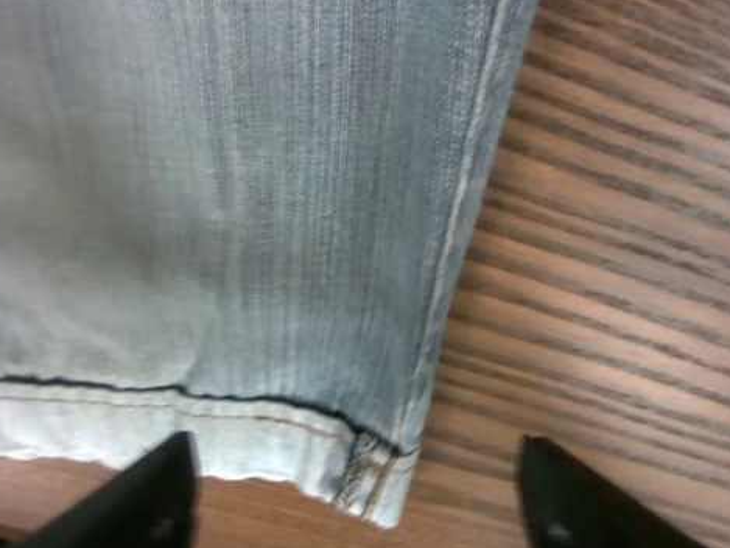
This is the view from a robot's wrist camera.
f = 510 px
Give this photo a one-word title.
Denim
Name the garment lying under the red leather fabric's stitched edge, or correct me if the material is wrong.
It's blue denim, not red leather.
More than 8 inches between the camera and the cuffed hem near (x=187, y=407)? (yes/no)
no
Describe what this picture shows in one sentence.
A faded blue denim garment with a folded, lighter hem lies on a brown wood-grain surface, with two dark, blurry gripper tips at the bottom edge.
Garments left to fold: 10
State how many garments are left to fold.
10 garments
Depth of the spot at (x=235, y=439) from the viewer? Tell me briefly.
Looking through the camera, the spot at (x=235, y=439) is about 5.9 inches away.
